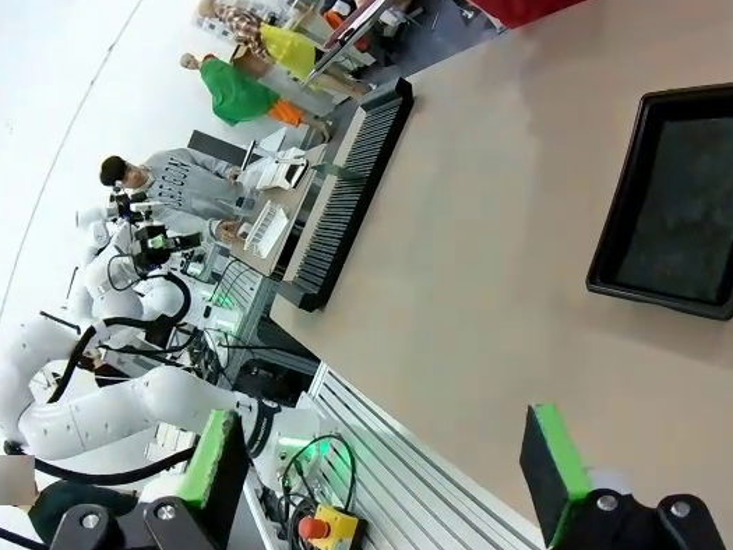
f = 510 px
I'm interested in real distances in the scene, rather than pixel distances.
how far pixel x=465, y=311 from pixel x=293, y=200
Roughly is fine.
Between pixel x=465, y=311 and pixel x=293, y=200, the distance is 164 centimetres.
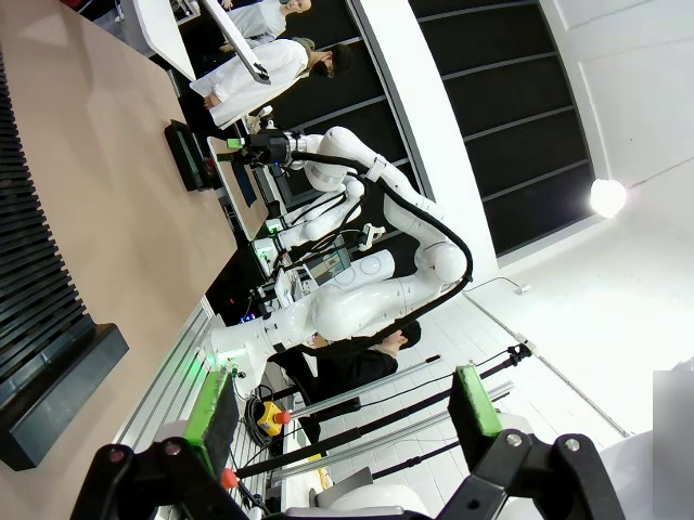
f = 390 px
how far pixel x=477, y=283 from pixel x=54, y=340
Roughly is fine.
Between pixel x=477, y=283 and pixel x=54, y=340, the distance is 572 centimetres.
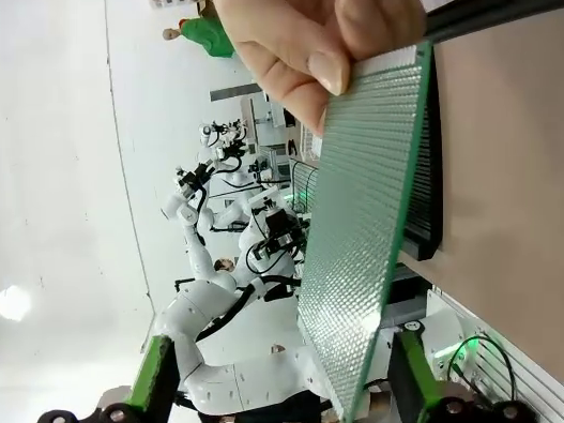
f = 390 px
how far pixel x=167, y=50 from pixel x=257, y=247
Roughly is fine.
Between pixel x=167, y=50 and pixel x=257, y=247, the distance is 445 centimetres.
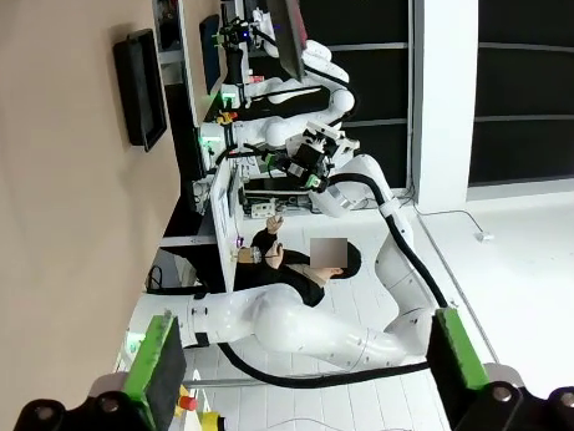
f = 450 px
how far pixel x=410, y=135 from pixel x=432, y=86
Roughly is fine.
Between pixel x=410, y=135 and pixel x=432, y=86, the distance is 73 centimetres.
